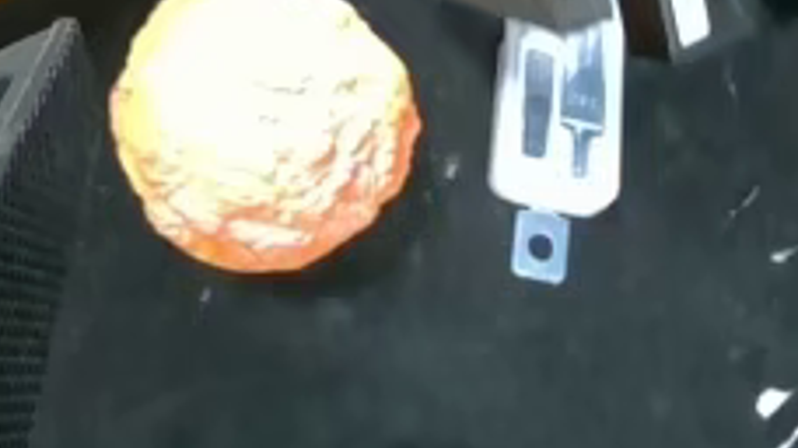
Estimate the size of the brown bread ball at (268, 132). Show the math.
Real size: about 7.3 cm
Edge pixels: (150, 14), (363, 226)
Apparent size = sqrt((363 - 150)^2 + (226 - 14)^2) = 301 px
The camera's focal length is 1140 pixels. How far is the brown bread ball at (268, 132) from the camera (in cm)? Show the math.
Distance = focal length * real size / apparent size = 1140 * 7.3 / 301 = 27.6 cm
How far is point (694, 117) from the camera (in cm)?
35.0
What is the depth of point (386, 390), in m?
0.285
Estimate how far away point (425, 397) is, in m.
0.287
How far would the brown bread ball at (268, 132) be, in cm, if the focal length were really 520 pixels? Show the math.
Distance = focal length * real size / apparent size = 520 * 7.3 / 301 = 12.6 cm
